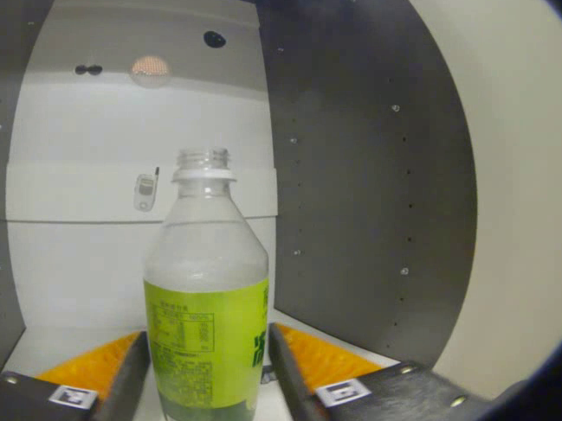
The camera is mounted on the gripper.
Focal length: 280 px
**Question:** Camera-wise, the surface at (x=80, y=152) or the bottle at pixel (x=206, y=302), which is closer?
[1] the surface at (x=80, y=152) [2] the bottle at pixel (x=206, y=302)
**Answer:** [2]

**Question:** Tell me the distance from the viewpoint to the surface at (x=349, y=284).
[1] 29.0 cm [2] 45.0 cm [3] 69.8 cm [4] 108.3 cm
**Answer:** [1]

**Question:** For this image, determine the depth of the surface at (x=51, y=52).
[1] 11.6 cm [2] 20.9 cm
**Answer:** [2]

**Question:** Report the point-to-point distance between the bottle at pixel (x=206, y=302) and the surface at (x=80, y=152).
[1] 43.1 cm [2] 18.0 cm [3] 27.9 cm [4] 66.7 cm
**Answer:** [3]

